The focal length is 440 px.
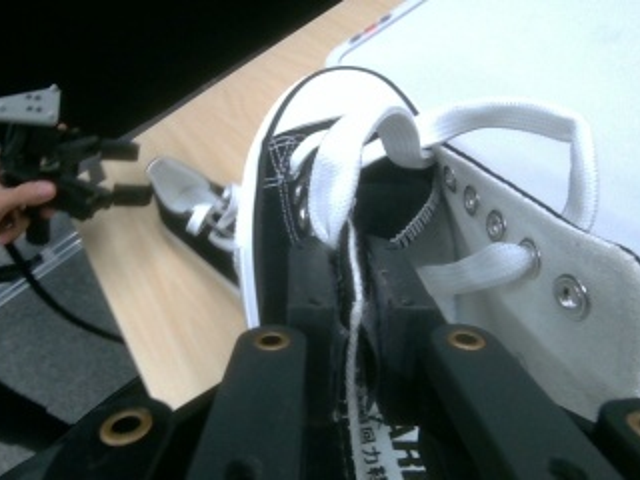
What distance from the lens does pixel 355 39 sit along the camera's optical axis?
1.854ft

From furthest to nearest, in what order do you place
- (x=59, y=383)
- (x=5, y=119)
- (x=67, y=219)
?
(x=67, y=219) → (x=59, y=383) → (x=5, y=119)

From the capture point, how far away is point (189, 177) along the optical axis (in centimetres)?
41.8

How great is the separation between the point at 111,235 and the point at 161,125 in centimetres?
17.7

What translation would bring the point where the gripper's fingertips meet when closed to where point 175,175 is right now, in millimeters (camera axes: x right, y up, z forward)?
(-146, 70, 308)

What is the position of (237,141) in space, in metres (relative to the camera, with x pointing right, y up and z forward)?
(-0.103, 0.122, 0.533)

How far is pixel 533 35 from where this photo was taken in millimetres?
508

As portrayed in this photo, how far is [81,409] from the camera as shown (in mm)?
1086

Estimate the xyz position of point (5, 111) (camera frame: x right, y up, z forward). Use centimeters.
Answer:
(-27.7, 11.4, 36.8)

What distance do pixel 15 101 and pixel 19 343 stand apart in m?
1.122

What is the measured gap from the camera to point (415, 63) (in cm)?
52.4

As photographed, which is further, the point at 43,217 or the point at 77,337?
the point at 77,337

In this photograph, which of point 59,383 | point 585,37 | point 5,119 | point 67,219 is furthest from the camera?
point 67,219

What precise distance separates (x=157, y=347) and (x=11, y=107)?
252 mm

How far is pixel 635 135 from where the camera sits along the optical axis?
414 millimetres

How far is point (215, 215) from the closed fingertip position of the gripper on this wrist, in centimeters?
29.1

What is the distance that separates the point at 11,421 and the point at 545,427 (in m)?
0.695

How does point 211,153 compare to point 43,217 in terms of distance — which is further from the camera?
point 211,153

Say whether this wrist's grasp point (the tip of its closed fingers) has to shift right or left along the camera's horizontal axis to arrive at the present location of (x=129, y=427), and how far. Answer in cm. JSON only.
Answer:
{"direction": "left", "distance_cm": 2.9}

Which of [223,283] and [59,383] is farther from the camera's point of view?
[59,383]

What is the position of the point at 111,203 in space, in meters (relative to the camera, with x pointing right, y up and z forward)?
(-0.207, 0.037, 0.421)

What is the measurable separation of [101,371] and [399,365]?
125.0cm

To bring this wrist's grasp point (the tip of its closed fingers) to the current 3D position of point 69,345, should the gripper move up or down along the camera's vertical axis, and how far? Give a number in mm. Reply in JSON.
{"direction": "down", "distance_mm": 288}

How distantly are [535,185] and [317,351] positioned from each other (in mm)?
387

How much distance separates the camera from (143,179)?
0.533 metres

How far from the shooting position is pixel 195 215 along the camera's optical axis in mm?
393

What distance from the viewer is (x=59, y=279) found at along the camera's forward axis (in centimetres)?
129.6
